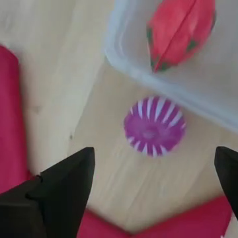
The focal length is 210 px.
Question: The purple striped ball at (154,125) width?
(A) 0.013 metres (B) 0.020 metres (C) 0.032 metres (D) 0.052 metres
Answer: D

Question: From where this photo was taken, how far away is the purple striped ball at (154,125)?
(A) 0.105 metres (B) 0.302 metres (C) 0.178 metres
Answer: C

